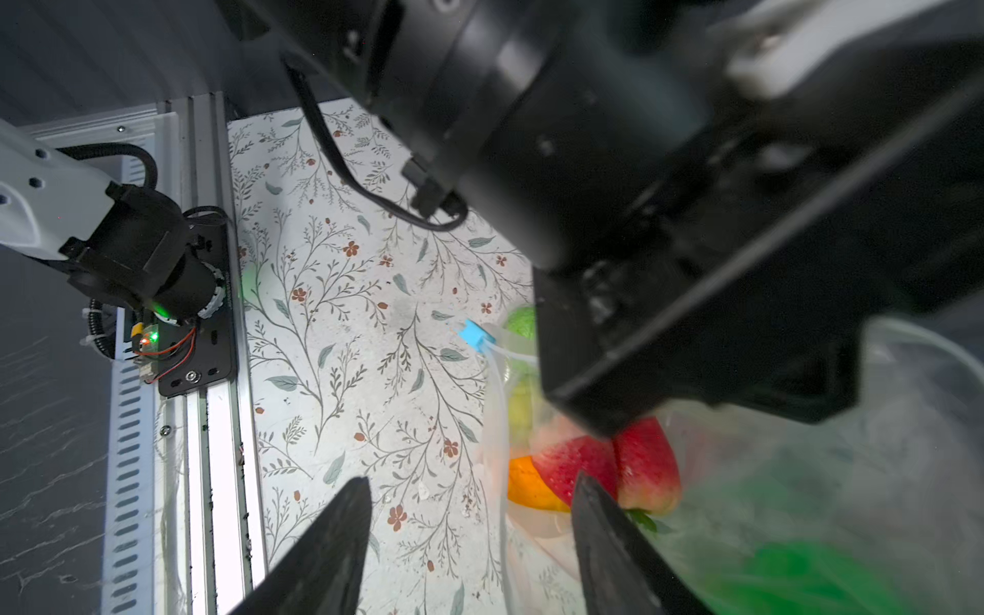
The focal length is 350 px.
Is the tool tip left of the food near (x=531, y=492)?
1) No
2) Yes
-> 2)
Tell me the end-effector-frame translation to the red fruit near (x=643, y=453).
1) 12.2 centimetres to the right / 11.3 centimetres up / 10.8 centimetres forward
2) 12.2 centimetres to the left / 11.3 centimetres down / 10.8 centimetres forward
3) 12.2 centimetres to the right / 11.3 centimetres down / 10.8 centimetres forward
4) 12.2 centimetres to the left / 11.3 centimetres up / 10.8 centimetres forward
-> 3)
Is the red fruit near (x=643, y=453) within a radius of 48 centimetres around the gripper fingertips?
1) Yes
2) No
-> 1)
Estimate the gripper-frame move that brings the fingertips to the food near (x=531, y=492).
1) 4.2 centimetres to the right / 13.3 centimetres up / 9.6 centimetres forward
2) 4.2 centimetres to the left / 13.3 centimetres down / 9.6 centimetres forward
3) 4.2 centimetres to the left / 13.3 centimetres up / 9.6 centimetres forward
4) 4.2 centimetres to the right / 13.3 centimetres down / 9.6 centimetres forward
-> 4)
